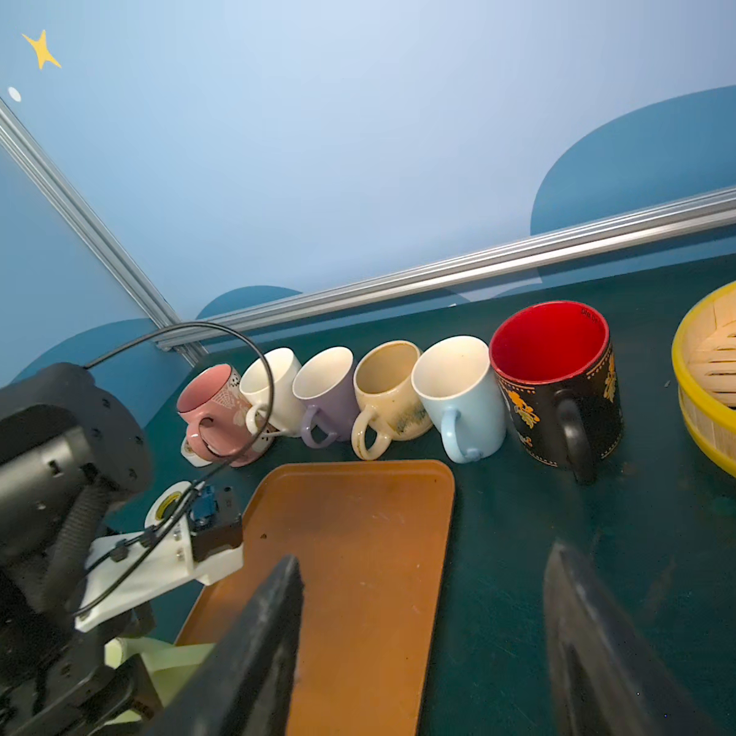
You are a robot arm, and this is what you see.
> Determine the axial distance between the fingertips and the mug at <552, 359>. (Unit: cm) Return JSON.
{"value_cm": 31.2}
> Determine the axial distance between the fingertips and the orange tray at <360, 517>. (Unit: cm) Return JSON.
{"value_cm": 25.5}
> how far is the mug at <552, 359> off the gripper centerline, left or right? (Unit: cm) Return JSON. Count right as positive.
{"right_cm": 15.3}
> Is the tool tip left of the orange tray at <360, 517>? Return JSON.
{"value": false}
